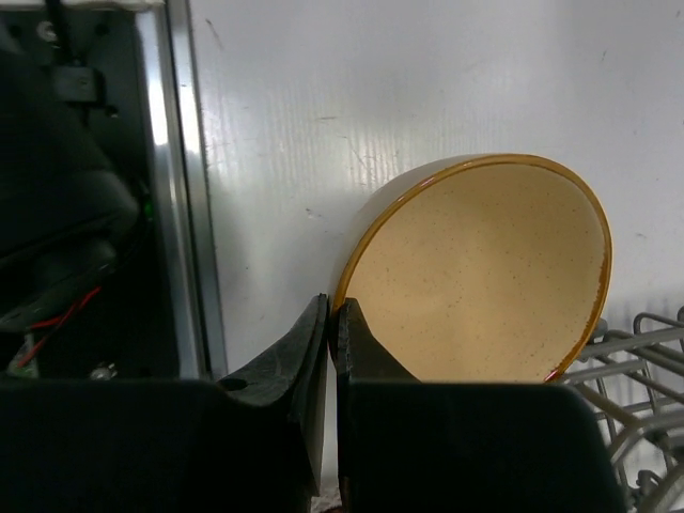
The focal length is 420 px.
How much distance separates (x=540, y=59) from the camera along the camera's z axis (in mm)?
254

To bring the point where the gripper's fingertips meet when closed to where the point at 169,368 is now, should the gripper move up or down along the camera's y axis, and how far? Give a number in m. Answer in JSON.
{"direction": "down", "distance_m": 0.045}

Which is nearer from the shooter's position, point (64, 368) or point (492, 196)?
point (492, 196)

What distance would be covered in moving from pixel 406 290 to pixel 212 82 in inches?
6.38

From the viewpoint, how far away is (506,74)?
25.2 cm

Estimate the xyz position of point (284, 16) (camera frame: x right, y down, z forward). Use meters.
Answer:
(-0.036, -0.132, 0.232)

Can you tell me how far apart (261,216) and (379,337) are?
0.382ft

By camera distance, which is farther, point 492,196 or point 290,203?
point 290,203

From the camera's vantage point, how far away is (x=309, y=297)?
249 millimetres

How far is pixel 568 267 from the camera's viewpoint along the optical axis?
0.530 feet

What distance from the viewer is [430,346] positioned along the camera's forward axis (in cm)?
16.4

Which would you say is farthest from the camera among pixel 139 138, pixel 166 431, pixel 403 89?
pixel 403 89

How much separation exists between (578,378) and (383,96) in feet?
0.69

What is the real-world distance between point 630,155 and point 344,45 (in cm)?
19.4

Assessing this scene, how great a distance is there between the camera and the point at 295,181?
9.52 inches

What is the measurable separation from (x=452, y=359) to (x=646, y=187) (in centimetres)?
20.5

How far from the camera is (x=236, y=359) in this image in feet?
0.81

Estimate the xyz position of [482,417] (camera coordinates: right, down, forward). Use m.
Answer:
(0.010, 0.013, 0.032)

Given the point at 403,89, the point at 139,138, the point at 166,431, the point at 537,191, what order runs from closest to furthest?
the point at 166,431, the point at 537,191, the point at 139,138, the point at 403,89

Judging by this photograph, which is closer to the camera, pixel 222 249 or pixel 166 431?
pixel 166 431

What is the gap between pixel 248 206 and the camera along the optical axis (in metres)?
0.24

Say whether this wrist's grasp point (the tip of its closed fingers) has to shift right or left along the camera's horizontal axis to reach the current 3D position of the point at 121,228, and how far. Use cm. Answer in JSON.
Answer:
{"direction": "left", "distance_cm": 6.7}

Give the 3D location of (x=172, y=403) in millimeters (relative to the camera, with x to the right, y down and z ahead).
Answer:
(-14, 12, 33)

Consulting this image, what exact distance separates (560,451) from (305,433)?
1.80 inches

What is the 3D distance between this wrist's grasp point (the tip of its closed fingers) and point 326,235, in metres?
0.10

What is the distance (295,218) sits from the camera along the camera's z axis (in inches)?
9.61

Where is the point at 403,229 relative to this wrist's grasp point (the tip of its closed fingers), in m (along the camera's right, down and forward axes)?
(0.024, -0.027, 0.000)
